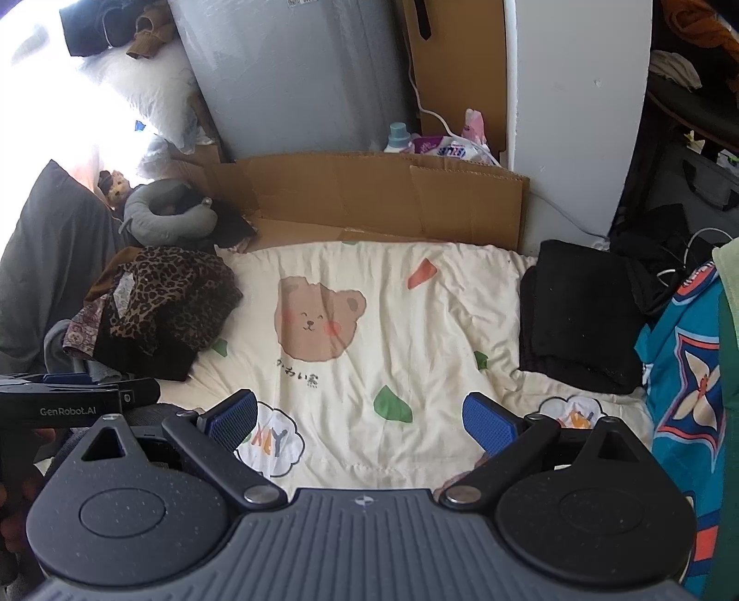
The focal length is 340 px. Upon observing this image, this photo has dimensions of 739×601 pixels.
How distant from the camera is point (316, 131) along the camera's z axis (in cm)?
75.6

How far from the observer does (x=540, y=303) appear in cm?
61.2

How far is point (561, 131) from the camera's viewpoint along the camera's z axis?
0.49 meters

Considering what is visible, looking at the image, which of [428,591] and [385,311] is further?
[385,311]

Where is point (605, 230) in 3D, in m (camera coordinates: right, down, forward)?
(0.527, -0.181, 0.611)

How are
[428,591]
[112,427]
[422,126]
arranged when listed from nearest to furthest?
[428,591] → [112,427] → [422,126]

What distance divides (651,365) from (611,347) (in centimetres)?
9.2

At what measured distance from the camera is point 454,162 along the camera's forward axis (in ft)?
2.13

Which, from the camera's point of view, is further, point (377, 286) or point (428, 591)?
point (377, 286)

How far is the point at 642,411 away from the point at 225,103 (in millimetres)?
1188

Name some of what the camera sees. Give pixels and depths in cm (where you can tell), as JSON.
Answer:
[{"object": "teal patterned cloth", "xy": [684, 361]}, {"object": "folded black garment", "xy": [578, 315], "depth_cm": 56.9}]

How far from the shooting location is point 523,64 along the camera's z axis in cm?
41.3

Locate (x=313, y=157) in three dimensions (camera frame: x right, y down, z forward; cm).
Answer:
(-13.2, -38.1, 78.1)

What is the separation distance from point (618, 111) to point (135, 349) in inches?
42.45

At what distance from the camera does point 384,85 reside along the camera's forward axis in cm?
72.4

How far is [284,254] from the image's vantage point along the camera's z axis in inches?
33.93

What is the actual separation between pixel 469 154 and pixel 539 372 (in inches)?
18.38

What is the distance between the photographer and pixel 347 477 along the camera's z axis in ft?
1.69
